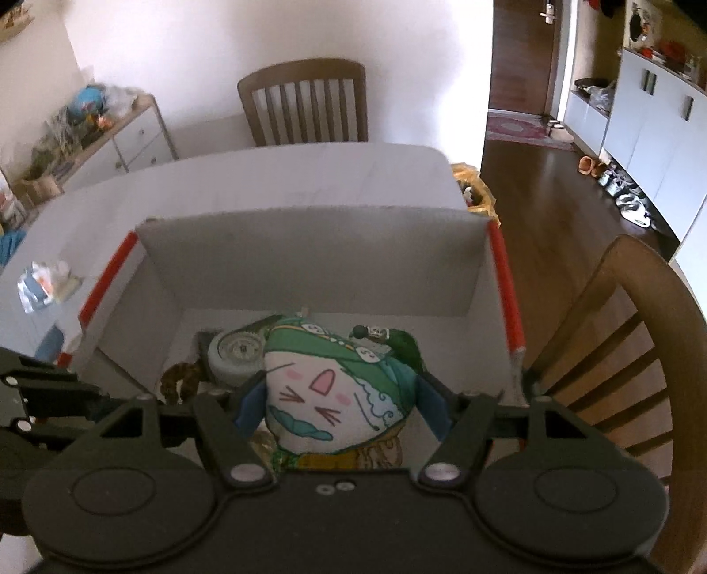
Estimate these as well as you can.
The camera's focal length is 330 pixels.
Query: depth of the green cartoon-face plush pouch at pixel (x=327, y=393)
(in inches) Digits only.
Result: 4.8
Query: Which has the larger depth value, the surface at (x=500, y=128) or the surface at (x=392, y=134)?
Result: surface at (x=500, y=128)
Query: If I'm looking through this camera, how far away is the surface at (x=581, y=141) (inches)? Digits only.
Result: 73.2
Query: How much larger is the depth of the surface at (x=440, y=104) than that of the surface at (x=223, y=153) (inches)? Digits only.
Result: 19.1
